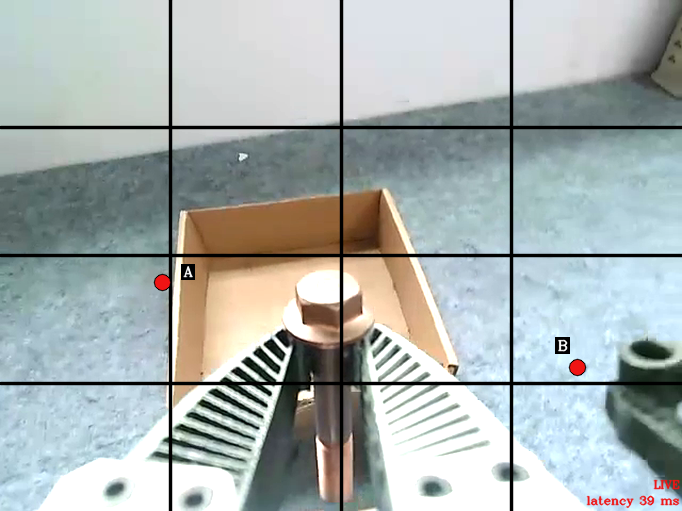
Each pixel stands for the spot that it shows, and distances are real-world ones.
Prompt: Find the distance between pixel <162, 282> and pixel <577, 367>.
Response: 29.9 cm

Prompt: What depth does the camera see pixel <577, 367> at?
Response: 31.7 cm

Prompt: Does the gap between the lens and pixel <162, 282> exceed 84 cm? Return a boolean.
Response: False

